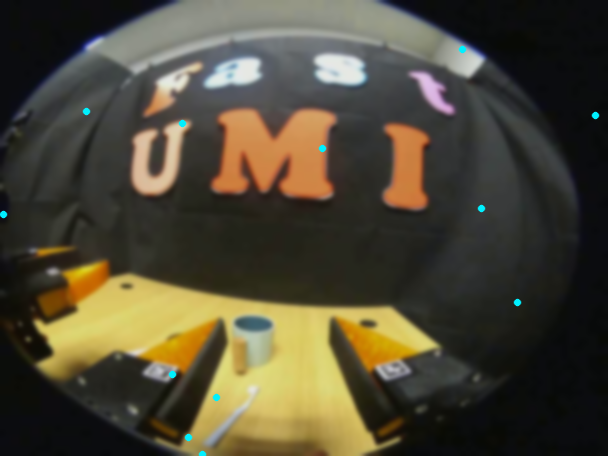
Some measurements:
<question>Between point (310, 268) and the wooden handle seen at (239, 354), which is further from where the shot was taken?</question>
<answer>Point (310, 268).</answer>
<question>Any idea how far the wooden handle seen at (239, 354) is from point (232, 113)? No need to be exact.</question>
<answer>680 mm.</answer>
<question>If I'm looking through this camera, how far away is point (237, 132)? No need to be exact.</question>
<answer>513 mm.</answer>
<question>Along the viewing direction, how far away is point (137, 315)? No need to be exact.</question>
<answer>335 mm.</answer>
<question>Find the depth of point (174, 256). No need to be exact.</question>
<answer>599 mm.</answer>
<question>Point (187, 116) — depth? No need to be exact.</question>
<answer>510 mm.</answer>
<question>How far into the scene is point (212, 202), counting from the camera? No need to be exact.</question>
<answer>562 mm.</answer>
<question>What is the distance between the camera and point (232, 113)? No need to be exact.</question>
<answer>502 mm.</answer>
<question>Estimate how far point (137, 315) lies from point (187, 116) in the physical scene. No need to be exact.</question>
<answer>717 mm.</answer>
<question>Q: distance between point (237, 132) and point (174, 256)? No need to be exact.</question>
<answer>516 mm.</answer>
